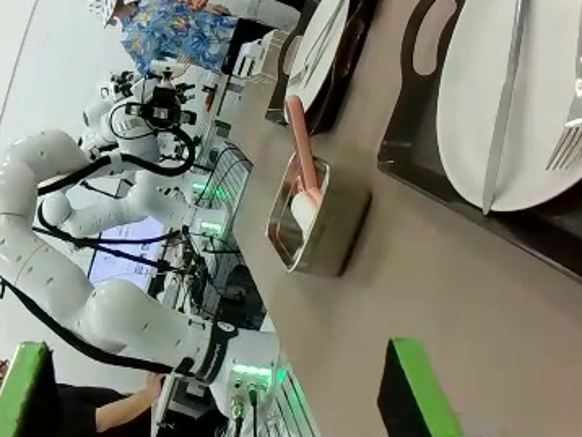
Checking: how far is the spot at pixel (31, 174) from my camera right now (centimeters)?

About 114 cm

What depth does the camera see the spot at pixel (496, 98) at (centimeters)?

About 42 cm

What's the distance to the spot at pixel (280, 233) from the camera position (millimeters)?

About 773 mm

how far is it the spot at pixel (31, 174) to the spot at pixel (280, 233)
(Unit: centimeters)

About 65 cm

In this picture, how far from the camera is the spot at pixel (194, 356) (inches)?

About 43 in

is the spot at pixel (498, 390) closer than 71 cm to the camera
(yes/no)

Yes

